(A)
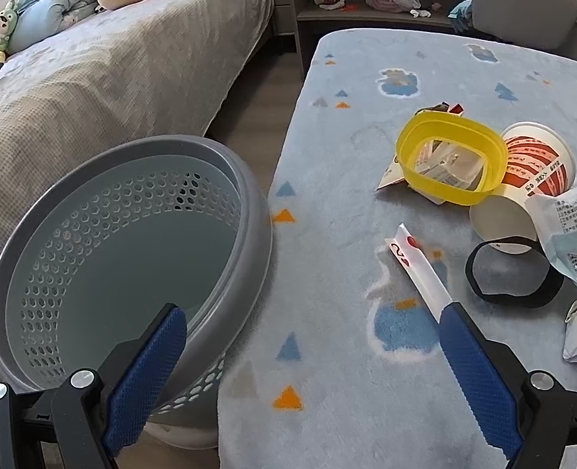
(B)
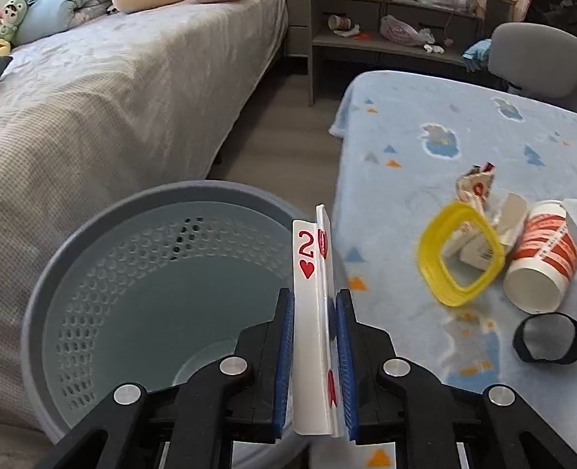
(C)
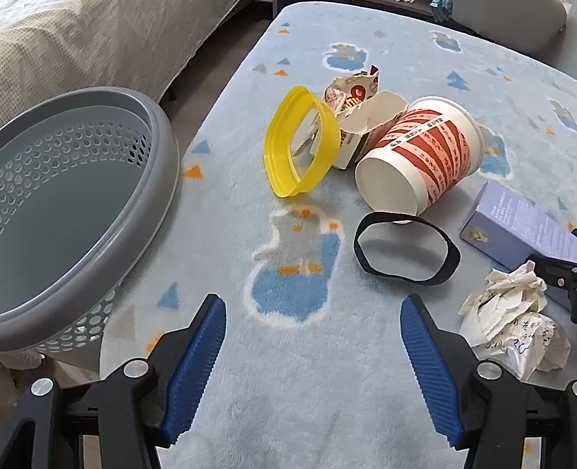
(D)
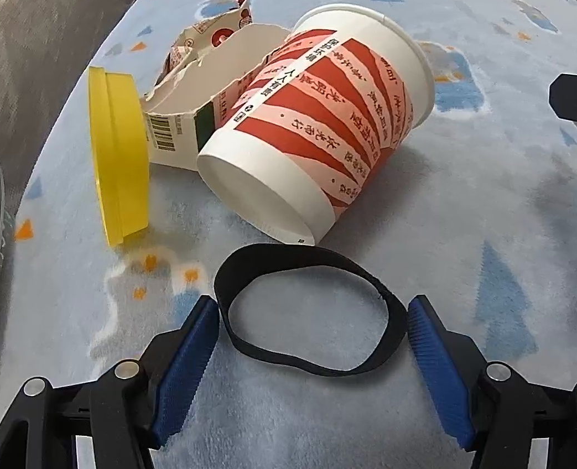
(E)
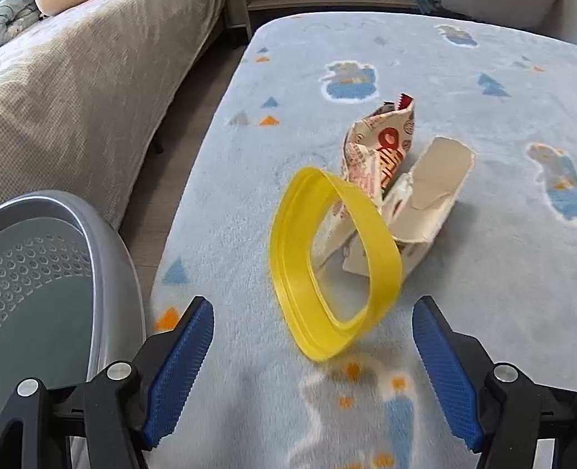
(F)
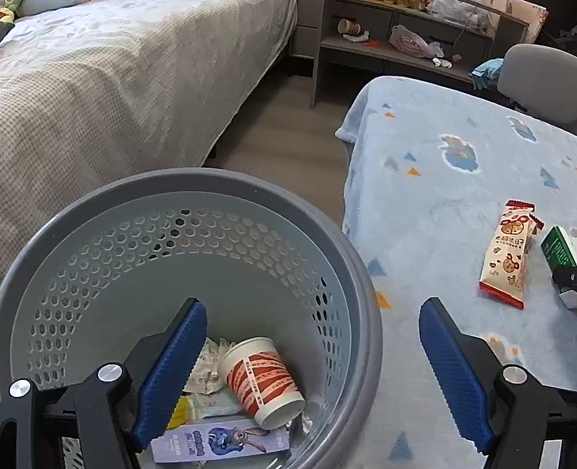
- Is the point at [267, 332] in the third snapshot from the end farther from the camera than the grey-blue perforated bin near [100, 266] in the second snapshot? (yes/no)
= No
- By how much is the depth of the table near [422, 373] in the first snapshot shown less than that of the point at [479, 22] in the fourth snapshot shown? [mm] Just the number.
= 67
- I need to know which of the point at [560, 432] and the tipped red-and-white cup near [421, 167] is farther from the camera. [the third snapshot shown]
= tipped red-and-white cup near [421, 167]
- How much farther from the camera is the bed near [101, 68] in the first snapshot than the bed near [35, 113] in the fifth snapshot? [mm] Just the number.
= 81
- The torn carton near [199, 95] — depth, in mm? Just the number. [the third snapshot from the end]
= 125
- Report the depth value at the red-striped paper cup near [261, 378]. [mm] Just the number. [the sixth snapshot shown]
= 312
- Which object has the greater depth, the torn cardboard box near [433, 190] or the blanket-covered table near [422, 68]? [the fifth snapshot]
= blanket-covered table
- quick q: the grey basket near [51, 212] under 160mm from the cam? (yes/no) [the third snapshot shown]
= No
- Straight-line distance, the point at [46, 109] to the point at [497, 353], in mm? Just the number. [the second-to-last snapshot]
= 694
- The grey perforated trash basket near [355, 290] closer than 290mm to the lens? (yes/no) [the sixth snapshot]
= Yes
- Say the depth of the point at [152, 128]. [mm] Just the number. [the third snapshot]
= 237
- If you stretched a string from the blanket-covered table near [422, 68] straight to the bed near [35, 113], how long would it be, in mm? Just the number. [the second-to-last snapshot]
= 599
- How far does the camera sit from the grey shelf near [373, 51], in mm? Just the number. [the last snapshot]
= 1136
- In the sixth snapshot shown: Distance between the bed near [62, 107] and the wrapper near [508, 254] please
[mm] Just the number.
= 545
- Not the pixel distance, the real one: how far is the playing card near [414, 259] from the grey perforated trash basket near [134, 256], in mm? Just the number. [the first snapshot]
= 320
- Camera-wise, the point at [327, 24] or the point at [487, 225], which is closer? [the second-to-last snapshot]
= point at [487, 225]
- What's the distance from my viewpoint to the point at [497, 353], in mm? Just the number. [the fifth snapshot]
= 133
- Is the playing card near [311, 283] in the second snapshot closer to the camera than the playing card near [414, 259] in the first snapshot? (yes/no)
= Yes
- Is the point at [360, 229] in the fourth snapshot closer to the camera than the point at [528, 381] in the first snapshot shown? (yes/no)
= No
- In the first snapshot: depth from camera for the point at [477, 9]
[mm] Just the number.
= 697
